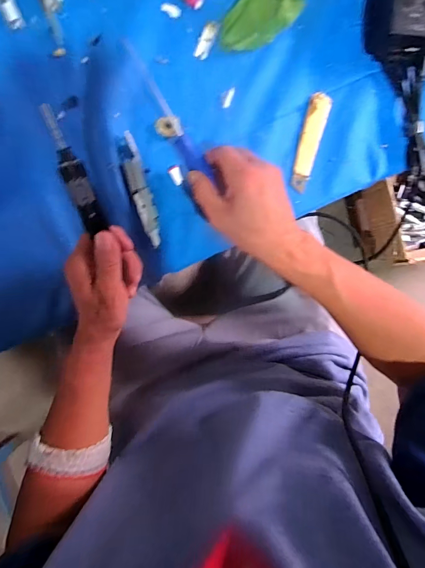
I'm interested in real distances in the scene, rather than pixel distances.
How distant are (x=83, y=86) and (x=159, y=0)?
0.126m

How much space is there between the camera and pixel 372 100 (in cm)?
40.1

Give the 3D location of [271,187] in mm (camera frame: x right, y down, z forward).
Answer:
(56, -91, 327)

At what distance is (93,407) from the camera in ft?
1.220

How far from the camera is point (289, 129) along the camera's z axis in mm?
397

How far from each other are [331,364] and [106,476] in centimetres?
31.2

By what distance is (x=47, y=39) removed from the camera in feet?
1.234

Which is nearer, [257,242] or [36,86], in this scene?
[257,242]

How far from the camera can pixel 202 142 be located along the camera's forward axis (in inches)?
15.68

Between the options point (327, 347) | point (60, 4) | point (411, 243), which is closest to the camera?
point (60, 4)

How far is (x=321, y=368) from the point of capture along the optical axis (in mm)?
471

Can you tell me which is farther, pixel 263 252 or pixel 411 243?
pixel 411 243

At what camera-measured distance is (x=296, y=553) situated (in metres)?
0.213

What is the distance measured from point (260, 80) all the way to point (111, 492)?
1.554 feet

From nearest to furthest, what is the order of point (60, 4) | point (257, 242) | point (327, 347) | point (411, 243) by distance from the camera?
point (257, 242) → point (60, 4) → point (327, 347) → point (411, 243)

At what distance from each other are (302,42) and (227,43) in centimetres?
8.5

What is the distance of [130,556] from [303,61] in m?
0.511

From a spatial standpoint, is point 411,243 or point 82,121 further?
point 411,243

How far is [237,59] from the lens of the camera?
0.390 metres

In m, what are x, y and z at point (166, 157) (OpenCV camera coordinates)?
(-0.053, -0.143, 0.392)

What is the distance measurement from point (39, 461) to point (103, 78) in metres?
0.412

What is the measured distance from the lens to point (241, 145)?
396 millimetres

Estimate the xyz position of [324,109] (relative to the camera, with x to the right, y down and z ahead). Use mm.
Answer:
(127, -198, 395)
